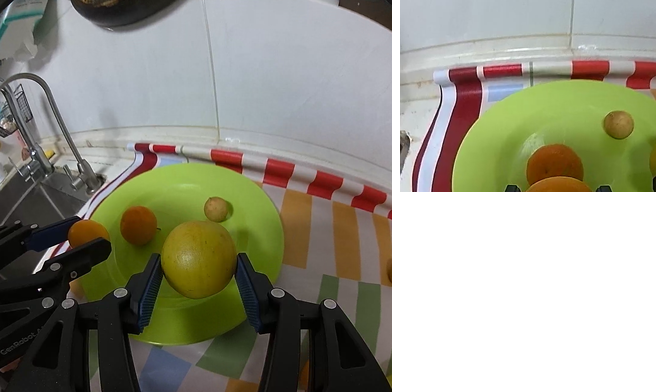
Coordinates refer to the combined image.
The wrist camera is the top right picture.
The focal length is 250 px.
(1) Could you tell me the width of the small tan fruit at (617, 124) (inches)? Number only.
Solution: 1.1
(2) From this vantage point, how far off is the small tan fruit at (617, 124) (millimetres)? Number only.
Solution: 215
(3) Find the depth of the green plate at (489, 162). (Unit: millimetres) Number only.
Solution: 193
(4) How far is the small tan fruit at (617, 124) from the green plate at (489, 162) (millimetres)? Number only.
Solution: 116
